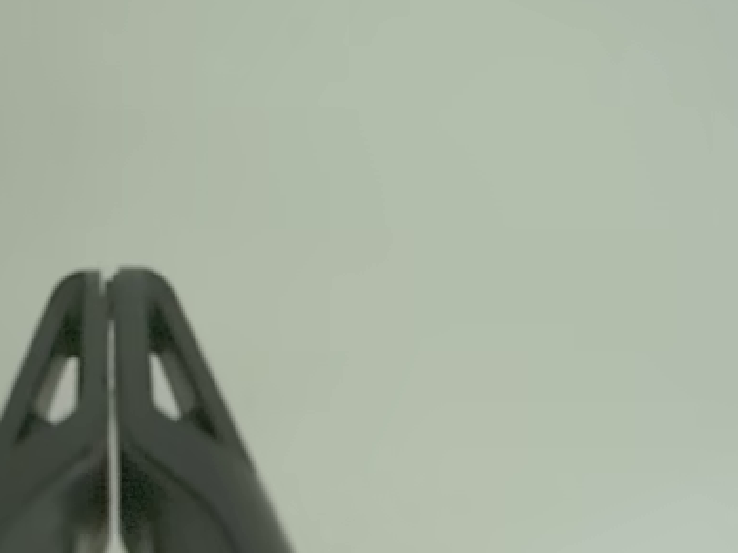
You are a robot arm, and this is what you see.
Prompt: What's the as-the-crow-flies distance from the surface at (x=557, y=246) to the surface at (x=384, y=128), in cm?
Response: Looks like 18.0 cm.

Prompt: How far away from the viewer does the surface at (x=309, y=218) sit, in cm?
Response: Depth: 73.8 cm.

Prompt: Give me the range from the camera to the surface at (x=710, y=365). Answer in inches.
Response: Roughly 35.3 in.

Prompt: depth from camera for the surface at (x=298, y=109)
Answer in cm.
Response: Looks like 68.5 cm.

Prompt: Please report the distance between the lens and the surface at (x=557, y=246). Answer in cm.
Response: About 80.0 cm.

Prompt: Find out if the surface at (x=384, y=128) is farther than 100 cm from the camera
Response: nope

